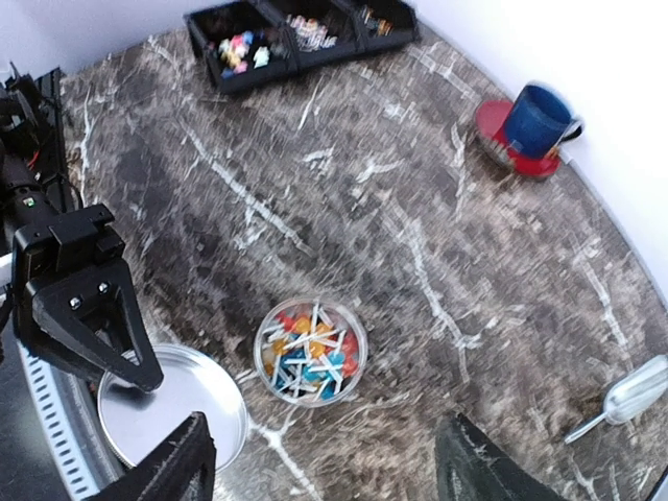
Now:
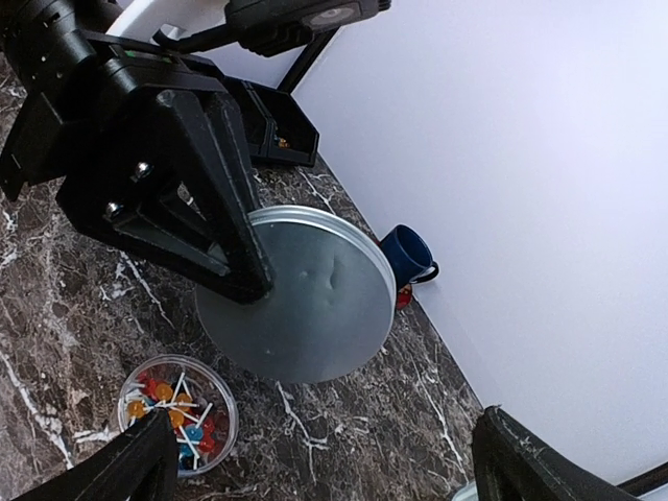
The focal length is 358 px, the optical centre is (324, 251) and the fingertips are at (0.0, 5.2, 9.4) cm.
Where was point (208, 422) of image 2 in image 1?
[347, 345]
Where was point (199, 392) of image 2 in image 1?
[337, 318]
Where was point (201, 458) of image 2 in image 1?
[345, 380]
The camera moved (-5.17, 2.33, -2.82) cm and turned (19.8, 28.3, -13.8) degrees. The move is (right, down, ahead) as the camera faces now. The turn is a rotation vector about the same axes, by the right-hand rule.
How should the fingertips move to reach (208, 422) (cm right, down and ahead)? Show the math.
Same point in image 1: (347, 345)
Lens distortion: too large to triangulate
Depth by eye ≈ 24.8 cm
Right of the camera ≈ -9.1 cm
Down from the camera ≈ 13.3 cm
Offset = (right, down, depth) - fingertips = (-9.1, 13.3, 24.8) - (0.0, 5.2, 9.4) = (-9.1, 8.1, 15.4) cm
If I closed now, would that point be between the fingertips? no
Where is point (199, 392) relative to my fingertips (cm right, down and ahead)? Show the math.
Same point in image 1: (337, 318)
Lens distortion: too large to triangulate
Depth by eye ≈ 25.5 cm
Right of the camera ≈ -9.8 cm
Down from the camera ≈ 11.1 cm
Offset = (right, down, depth) - fingertips = (-9.8, 11.1, 25.5) - (0.0, 5.2, 9.4) = (-9.8, 5.9, 16.1) cm
If I closed now, would that point be between the fingertips? no
